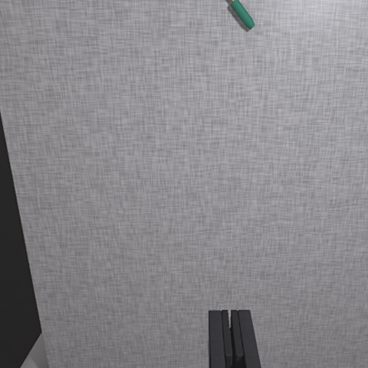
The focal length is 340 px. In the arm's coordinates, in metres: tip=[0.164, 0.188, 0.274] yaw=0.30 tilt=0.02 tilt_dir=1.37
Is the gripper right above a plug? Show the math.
Plug: pixel (242, 14)
Spot straight below the gripper: (208, 156)
Error right in the image ≈ 0.033 m
Error up in the image ≈ 0.152 m
Image right, in the arm's axes = (cos(yaw), sin(yaw)) = (cos(0.30), sin(0.30)) = (0.955, 0.296)
Image up, in the arm's axes = (-sin(yaw), cos(yaw)) = (-0.296, 0.955)
Move = error right × image right + error up × image up = 0.033 × (0.955, 0.296) + 0.152 × (-0.296, 0.955) = (-0.013, 0.155) m
Goal = tip + move = (0.164, 0.188) + (-0.013, 0.155) = (0.151, 0.343) m
Distance to move = √((-0.013)² + 0.155²) = 0.156 m
Lined up (within 0.02 m)? 0.156 ≥ 0.02, so no
